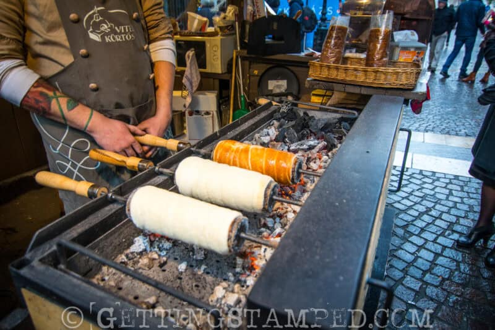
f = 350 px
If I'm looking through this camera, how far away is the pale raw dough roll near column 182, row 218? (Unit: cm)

70.5

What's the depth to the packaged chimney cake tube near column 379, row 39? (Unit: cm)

166.4

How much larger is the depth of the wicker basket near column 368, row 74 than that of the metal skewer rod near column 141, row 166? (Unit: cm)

77.7

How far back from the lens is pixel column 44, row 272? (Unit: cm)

63.8

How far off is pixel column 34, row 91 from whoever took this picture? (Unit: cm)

93.4

